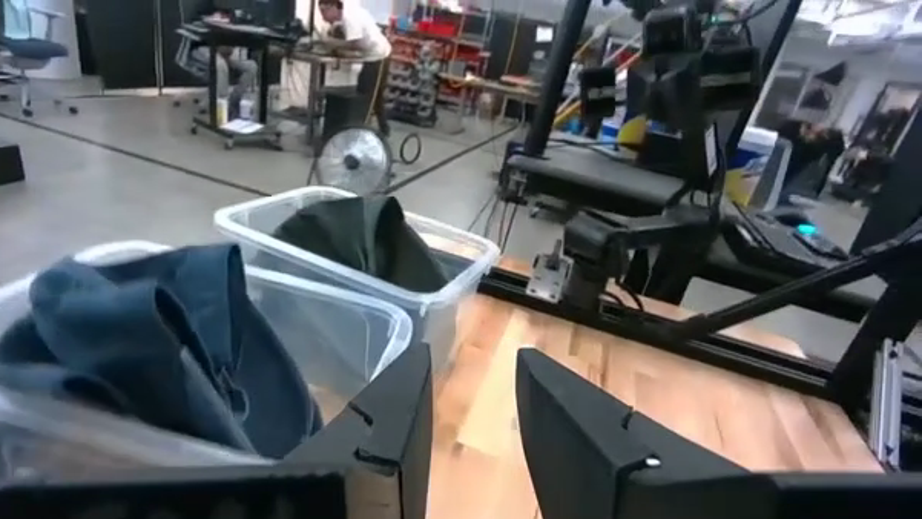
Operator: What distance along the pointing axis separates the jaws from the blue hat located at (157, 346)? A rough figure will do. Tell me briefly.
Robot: Close to 151 mm.
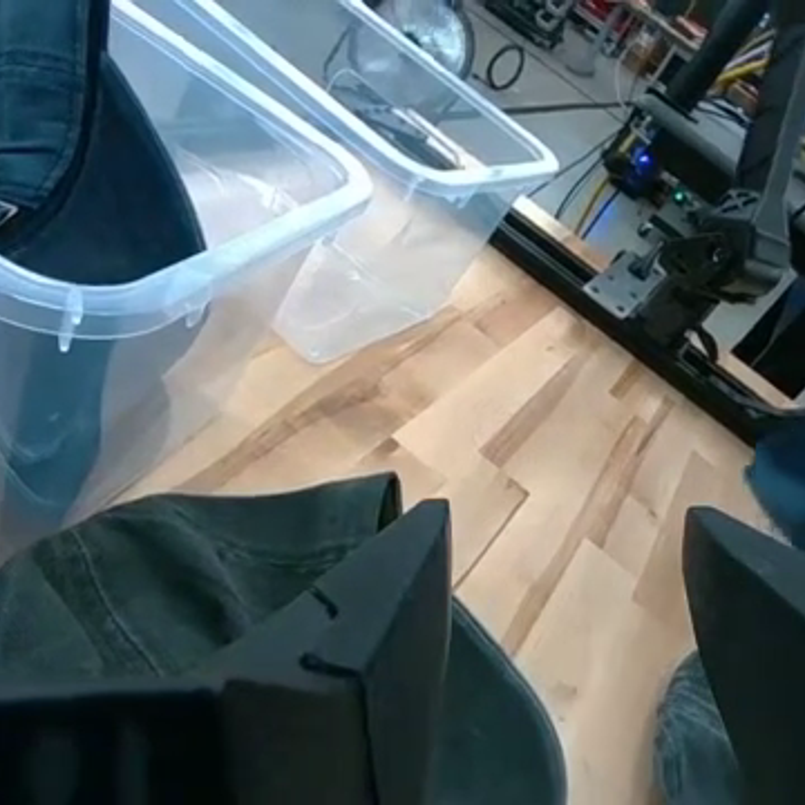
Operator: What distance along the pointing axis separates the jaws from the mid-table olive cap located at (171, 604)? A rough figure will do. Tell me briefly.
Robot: Close to 140 mm.
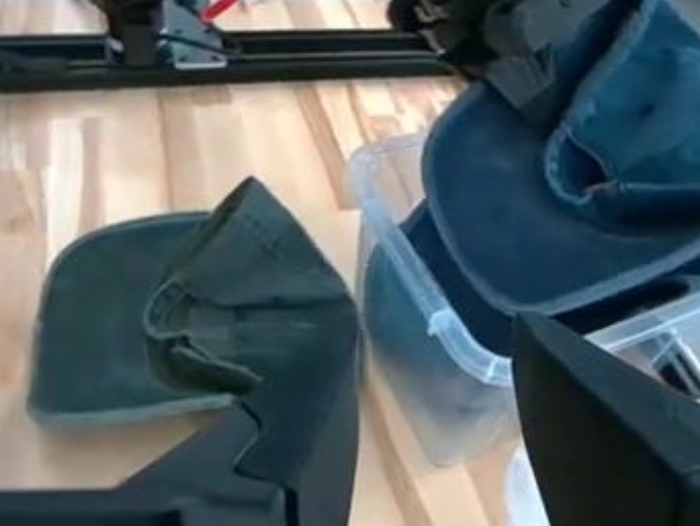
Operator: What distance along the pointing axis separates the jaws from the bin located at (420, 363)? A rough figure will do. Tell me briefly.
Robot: Close to 310 mm.
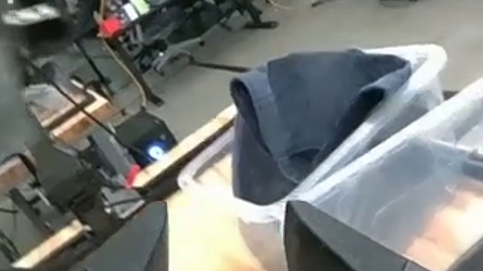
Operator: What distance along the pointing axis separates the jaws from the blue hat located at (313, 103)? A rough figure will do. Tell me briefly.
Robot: Close to 396 mm.
